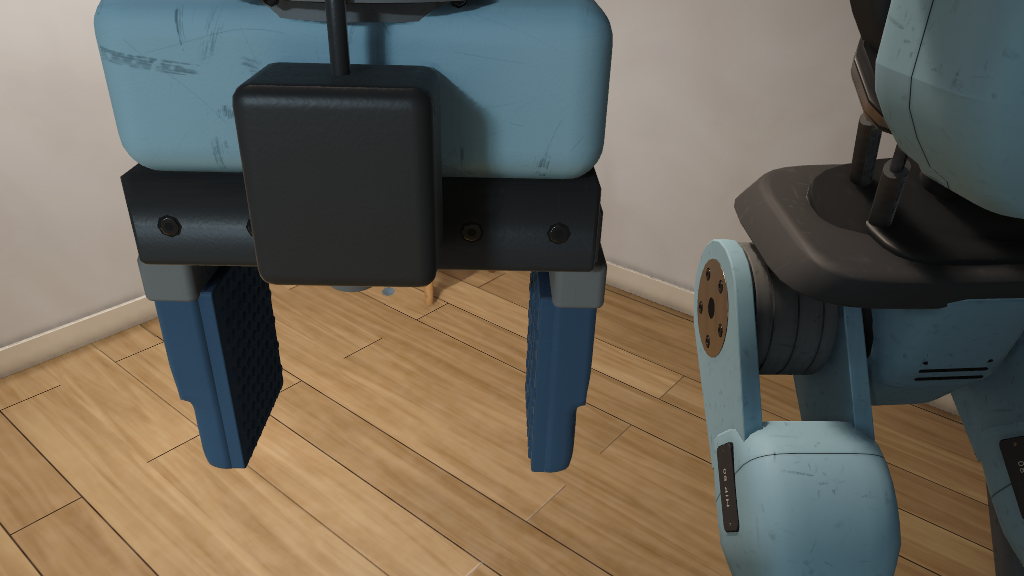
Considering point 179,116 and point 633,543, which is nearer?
point 179,116

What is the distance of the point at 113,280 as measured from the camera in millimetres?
2070

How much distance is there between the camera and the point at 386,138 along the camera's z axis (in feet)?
0.39

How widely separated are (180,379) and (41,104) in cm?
199.1

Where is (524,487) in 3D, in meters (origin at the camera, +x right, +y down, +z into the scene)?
(0.028, 0.439, 1.617)

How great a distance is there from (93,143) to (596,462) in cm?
151.7

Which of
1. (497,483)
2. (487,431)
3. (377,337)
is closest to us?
(497,483)

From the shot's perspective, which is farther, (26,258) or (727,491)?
(26,258)

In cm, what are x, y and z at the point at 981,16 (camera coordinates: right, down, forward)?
(27.0, -15.6, 42.3)

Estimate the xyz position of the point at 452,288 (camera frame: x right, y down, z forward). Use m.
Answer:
(-0.196, 0.002, 2.414)

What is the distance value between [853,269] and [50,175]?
1.92 m

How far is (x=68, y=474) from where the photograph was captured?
5.287 ft

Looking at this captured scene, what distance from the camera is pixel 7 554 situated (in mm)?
1417

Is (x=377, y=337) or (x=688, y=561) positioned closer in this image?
(x=688, y=561)

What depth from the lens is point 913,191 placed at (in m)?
0.72

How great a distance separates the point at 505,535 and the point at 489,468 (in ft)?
0.66

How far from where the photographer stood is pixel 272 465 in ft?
5.43

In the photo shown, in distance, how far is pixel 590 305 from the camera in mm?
164

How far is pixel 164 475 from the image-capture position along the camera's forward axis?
1.62m

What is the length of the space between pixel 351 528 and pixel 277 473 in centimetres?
24.8

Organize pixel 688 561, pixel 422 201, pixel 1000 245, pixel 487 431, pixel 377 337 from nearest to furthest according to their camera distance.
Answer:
1. pixel 422 201
2. pixel 1000 245
3. pixel 688 561
4. pixel 487 431
5. pixel 377 337

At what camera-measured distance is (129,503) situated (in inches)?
60.71

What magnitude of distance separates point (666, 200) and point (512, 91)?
2.15 metres
